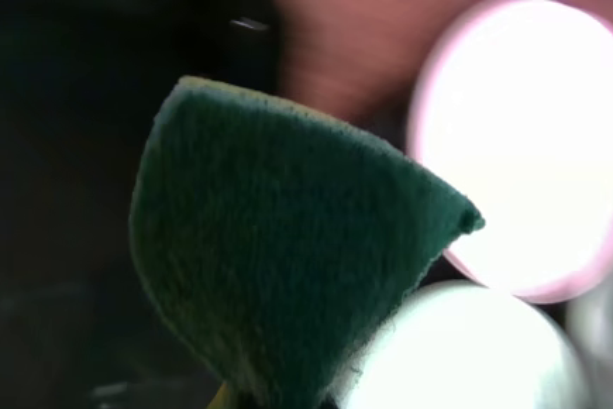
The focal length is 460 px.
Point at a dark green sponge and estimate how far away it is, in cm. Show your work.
Location: (295, 224)
Edges: (154, 128), (379, 325)
Apparent span = √((379 - 154)² + (325 - 128)²) = 299 px
Real span ≈ 6.2 cm
Distance from the camera = focal length × real span / apparent span = 460 × 6.2 / 299 = 9.5 cm
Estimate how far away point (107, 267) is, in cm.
23.3
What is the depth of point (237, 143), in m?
0.091
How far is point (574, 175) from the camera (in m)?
0.335
